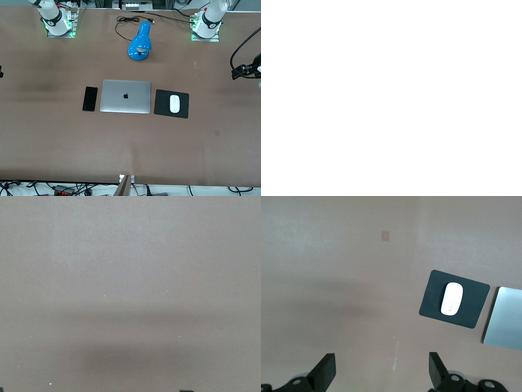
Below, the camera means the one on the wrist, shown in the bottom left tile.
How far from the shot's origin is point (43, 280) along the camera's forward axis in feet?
1.755

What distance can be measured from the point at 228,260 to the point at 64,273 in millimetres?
297

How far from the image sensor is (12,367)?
550 millimetres

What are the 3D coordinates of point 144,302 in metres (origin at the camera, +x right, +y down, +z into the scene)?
(0.024, 0.016, 0.545)

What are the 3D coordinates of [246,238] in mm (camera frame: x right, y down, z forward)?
(208, -100, 539)

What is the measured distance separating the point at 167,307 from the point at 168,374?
127mm

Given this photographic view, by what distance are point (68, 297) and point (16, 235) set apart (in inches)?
5.78

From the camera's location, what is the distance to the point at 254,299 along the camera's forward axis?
0.551 meters

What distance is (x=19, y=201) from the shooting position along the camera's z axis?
51.8 cm

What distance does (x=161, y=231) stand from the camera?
533mm

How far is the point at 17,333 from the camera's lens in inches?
21.41

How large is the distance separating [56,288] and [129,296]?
0.435 feet

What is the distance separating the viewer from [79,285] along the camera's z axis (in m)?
0.538

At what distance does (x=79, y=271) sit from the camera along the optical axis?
535 millimetres

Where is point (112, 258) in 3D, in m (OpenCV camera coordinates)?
(-0.033, -0.063, 0.535)

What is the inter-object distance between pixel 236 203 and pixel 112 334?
325 mm

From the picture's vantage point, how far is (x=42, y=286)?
21.10 inches

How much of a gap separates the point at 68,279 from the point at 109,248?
0.093 meters
